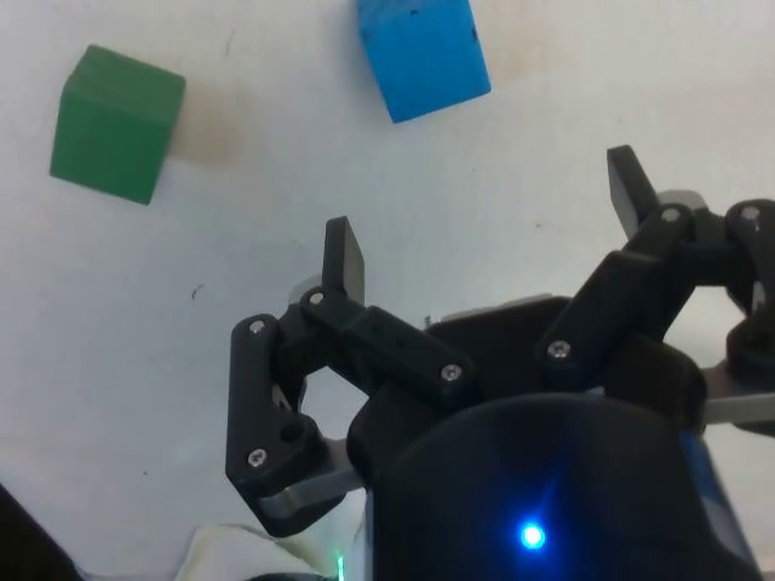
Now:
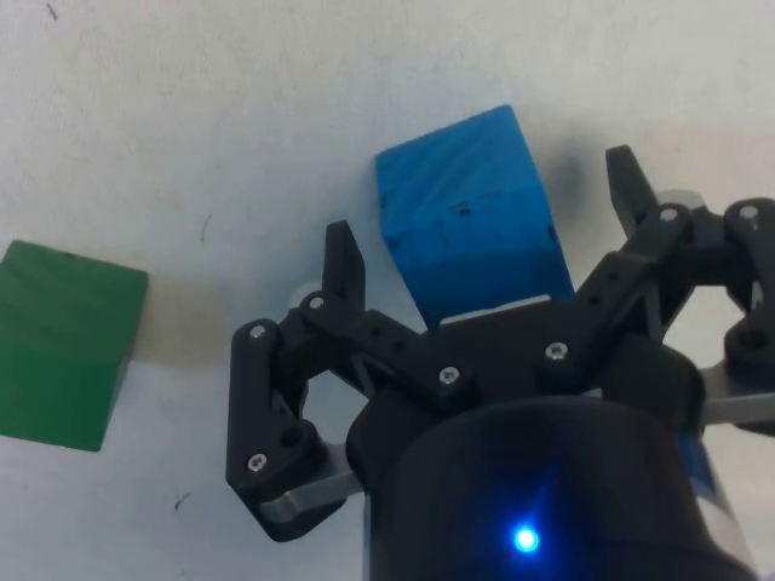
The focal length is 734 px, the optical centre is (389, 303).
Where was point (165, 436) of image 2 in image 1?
[189, 228]
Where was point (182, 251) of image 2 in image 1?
[212, 61]
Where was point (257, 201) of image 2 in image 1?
[269, 21]
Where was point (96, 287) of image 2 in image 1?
[149, 81]
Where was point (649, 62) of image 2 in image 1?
out of view
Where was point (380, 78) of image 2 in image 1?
out of view
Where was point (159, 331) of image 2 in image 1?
[190, 131]
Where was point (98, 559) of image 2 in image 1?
[129, 344]
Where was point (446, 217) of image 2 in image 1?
[402, 15]
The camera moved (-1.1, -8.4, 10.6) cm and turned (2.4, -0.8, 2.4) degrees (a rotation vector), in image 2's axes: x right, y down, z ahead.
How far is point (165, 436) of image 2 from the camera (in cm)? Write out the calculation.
Match in image 1: (189, 228)
Lens distortion: small
With the camera's turn undone = (189, 228) rotated by (-2.4, 0.8, -2.4) degrees = (198, 267)
Shift in y = 267 − 436 = -169 px
Pixels from centre = 267 − 303 = -36 px
Depth = (focal length × move down − pixels from centre × move ahead) ÷ shift = (734 × (-8.4) − (-36) × 10.6) ÷ (-169) = (-6165.6 − (-381.6)) ÷ (-169) = -5784 ÷ (-169) = 34.2 cm
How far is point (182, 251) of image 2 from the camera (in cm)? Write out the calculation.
Match in image 1: (212, 61)
Lens distortion: small
With the camera's turn undone = (212, 61) rotated by (-2.4, 0.8, -2.4) degrees = (216, 103)
Shift in y = 103 − 251 = -148 px
Pixels from centre = 103 − 303 = -200 px
Depth = (focal length × move down − pixels from centre × move ahead) ÷ shift = (734 × (-8.4) − (-200) × 10.6) ÷ (-148) = (-6165.6 − (-2120)) ÷ (-148) = -4045.6 ÷ (-148) = 27.3 cm
